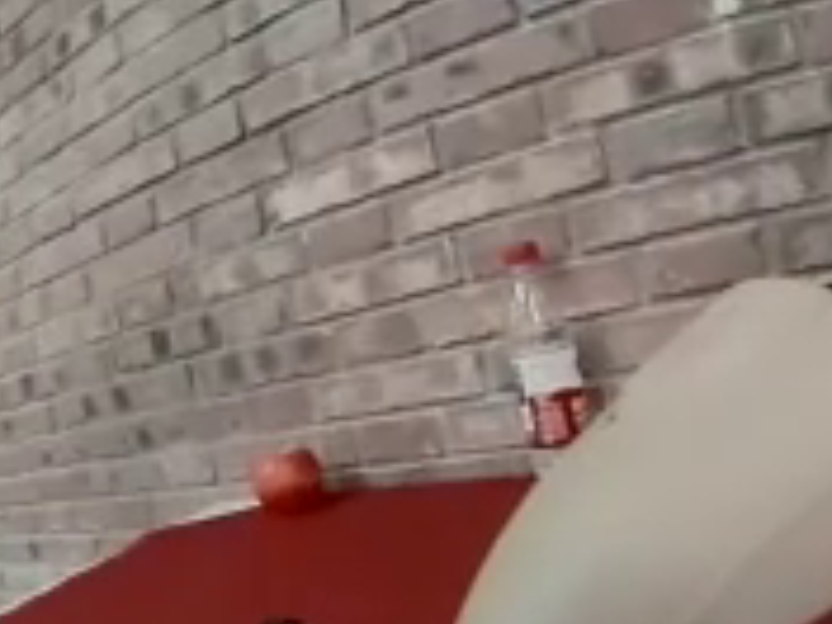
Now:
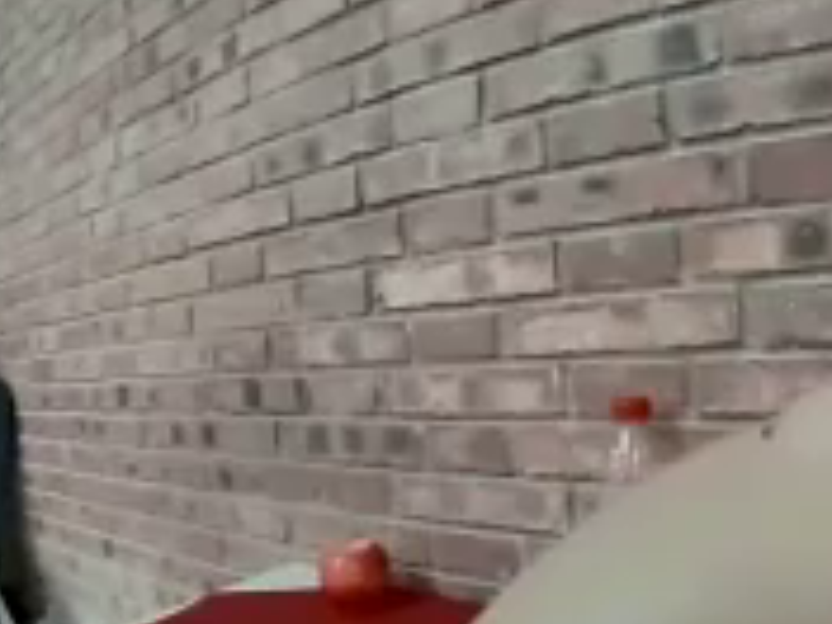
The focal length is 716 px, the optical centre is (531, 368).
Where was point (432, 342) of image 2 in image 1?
[329, 245]
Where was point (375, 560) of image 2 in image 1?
[305, 459]
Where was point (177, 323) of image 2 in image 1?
[74, 295]
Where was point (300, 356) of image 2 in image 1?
[202, 293]
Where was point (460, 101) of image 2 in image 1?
[326, 20]
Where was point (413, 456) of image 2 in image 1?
[325, 359]
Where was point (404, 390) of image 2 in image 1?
[308, 297]
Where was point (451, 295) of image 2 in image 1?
[341, 197]
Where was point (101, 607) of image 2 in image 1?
hidden
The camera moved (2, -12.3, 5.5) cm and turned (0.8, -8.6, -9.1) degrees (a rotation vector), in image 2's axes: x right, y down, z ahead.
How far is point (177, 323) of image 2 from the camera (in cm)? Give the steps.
In image 1: (74, 295)
Lens distortion: too large to triangulate
Depth by eye: about 99.4 cm
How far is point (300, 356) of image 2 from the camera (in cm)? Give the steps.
In image 1: (202, 293)
Lens distortion: too large to triangulate
Depth by eye: about 85.2 cm
